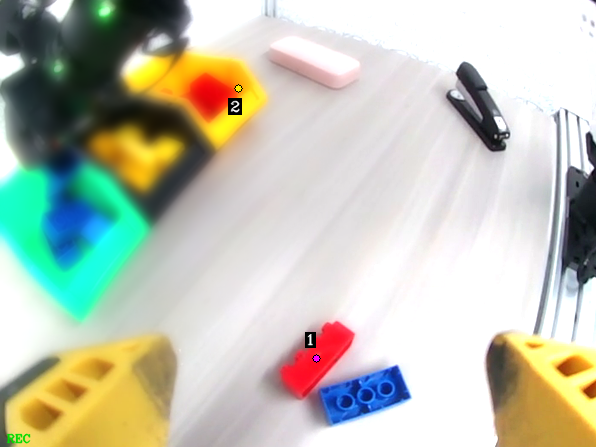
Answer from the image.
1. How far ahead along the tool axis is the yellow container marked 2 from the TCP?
41.3 centimetres
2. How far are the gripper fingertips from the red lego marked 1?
16.9 centimetres
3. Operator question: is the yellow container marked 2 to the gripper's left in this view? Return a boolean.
True
